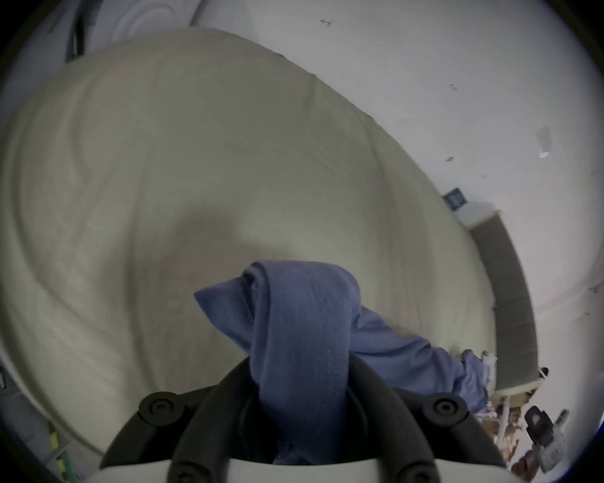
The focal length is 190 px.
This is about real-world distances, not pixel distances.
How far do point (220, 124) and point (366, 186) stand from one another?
9.54 inches

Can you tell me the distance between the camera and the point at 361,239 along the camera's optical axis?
0.243m

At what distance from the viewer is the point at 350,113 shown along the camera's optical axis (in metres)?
0.475

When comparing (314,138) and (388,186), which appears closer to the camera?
(314,138)

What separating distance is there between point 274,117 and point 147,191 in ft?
0.691

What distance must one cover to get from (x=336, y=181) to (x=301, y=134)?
94mm

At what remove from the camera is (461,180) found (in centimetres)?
90.7

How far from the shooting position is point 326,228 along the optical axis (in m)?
0.215

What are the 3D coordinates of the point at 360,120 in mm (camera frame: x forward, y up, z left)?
(505, 382, -183)

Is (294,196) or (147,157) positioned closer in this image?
(147,157)

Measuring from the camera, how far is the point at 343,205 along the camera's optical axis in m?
0.248

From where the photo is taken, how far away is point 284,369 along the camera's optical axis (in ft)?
0.223

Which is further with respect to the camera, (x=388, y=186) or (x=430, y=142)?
(x=430, y=142)

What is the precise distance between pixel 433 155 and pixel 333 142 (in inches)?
37.58

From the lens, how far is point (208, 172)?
0.163m

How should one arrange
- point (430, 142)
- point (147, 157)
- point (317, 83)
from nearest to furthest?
point (147, 157)
point (317, 83)
point (430, 142)

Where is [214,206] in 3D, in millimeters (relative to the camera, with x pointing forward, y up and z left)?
(155, 31, 77)

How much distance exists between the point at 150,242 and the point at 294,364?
0.431 feet

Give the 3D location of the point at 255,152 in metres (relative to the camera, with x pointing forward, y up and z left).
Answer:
(0.200, 0.102, 0.054)

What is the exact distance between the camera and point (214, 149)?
0.173 m

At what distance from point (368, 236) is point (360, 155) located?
0.198 meters

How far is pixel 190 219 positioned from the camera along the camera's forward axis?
14.0 centimetres

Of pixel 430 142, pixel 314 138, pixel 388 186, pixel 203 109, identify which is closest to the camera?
pixel 203 109
